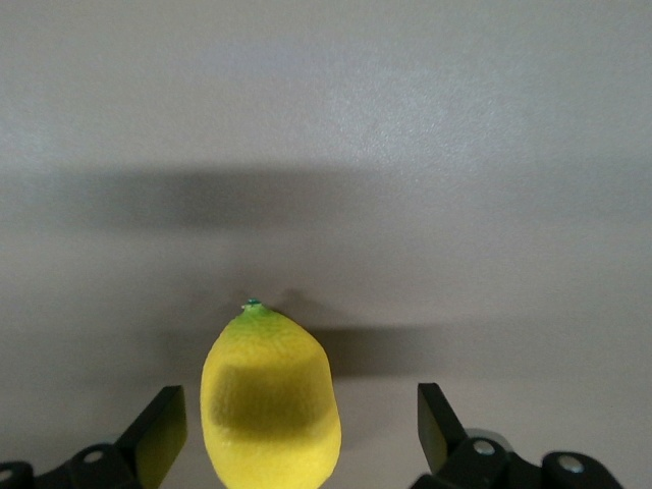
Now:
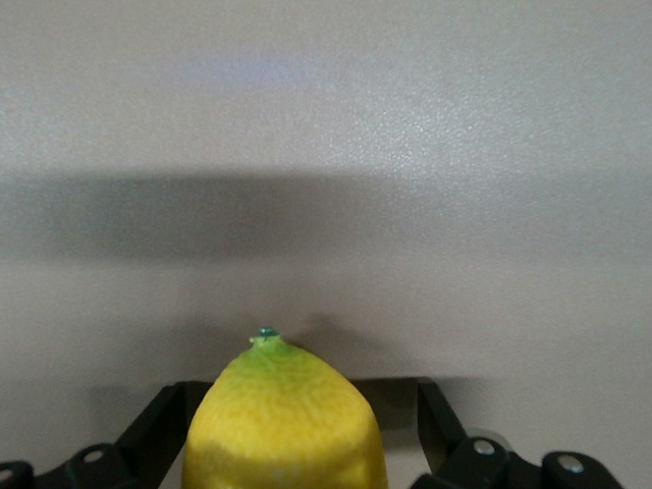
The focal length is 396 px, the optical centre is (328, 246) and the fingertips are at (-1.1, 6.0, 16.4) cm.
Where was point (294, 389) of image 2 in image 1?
[269, 335]
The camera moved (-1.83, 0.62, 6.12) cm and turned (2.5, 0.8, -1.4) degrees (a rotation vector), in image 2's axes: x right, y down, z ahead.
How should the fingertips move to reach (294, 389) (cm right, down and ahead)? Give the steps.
Match in image 1: (269, 335)
Lens distortion: small
Corrected for the turn = (269, 335) rotated by (-2.5, -0.8, 1.4) degrees = (260, 352)
Shift in y = 352 - 389 = -37 px
Pixels from centre = 352 - 246 = 106 px
Depth = (focal length × move down - pixels from centre × move ahead) / shift = (396 × 0.62 - 106 × 6.12) / (-37) = (245.52 - 648.72) / (-37) = -403.2 / (-37) = 10.9 cm
Right of the camera = (x - centre x) × depth / focal length = (294 - 328) × 10.9 / 396 = -0.9 cm
Down from the camera = (y - centre y) × depth / focal length = (389 - 246) × 10.9 / 396 = 3.9 cm
Offset = (right, down, depth) - fingertips = (-0.9, 3.9, 10.9) - (-1.1, 6.0, 16.4) = (0.2, -2.1, -5.5) cm
Between the fingers? no
